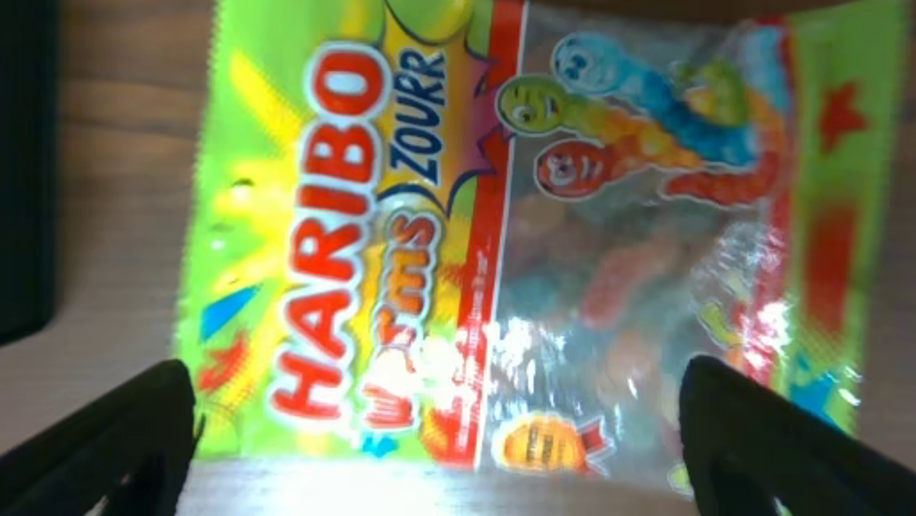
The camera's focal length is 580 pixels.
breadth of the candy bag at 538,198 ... 13.0 centimeters
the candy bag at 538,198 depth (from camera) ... 15.6 centimeters
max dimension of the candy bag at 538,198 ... 19.0 centimeters
